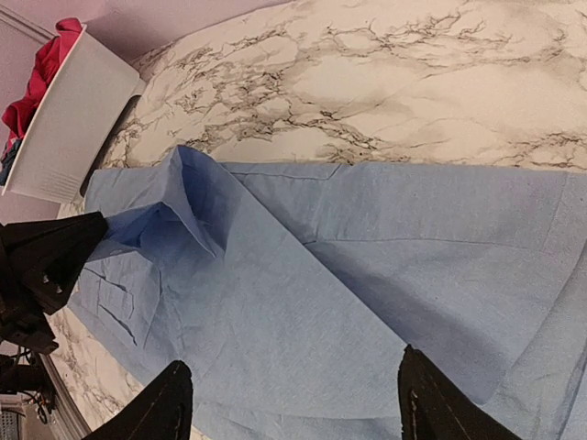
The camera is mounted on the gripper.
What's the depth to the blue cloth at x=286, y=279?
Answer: Somewhere near 9.1in.
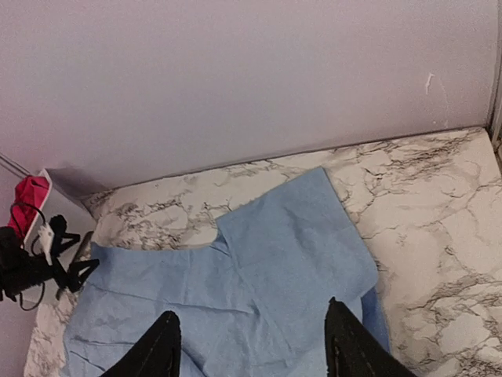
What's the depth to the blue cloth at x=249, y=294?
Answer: Somewhere near 13.5in.
